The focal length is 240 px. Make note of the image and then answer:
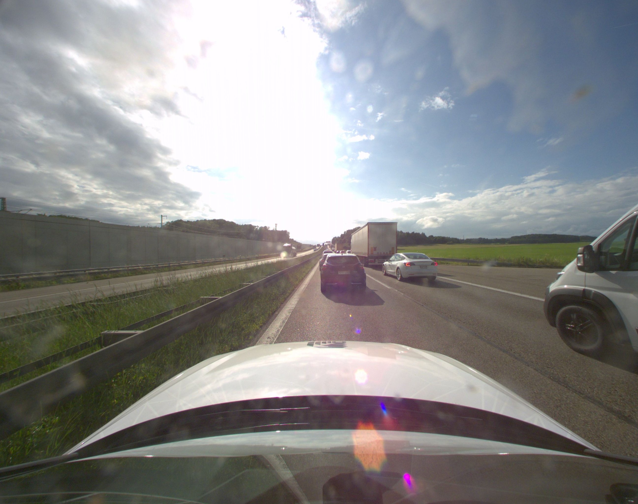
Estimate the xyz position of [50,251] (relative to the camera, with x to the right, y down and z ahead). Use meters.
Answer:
(-24.54, 0.12, 21.49)

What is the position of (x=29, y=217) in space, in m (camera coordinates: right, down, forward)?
(-24.63, -2.73, 19.98)

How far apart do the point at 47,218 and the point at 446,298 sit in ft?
105

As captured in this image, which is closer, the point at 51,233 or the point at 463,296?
the point at 463,296

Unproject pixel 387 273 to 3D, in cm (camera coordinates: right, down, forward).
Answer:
(392, 138, 1459)

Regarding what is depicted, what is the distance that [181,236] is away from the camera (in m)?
40.8

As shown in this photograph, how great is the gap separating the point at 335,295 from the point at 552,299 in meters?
5.48

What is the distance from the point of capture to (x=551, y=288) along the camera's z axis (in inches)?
156

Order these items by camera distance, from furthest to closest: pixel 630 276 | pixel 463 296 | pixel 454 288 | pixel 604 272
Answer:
pixel 454 288
pixel 463 296
pixel 604 272
pixel 630 276

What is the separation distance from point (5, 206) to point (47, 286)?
164 feet

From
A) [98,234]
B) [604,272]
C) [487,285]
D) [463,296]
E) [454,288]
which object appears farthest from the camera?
[98,234]

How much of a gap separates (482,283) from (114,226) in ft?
119

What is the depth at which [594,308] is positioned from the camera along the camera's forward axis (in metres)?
3.29

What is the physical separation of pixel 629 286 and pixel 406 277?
8840 millimetres

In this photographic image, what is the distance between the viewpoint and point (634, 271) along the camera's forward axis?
9.39 ft

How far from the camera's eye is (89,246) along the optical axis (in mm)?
25044

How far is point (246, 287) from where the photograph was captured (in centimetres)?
575

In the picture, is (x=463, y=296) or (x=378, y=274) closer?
(x=463, y=296)

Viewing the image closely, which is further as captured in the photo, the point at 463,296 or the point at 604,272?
the point at 463,296

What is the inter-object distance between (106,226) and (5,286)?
1533cm

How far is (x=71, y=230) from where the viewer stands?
76.4 feet

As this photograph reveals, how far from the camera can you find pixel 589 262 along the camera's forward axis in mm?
3294

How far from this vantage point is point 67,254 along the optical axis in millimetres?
22897
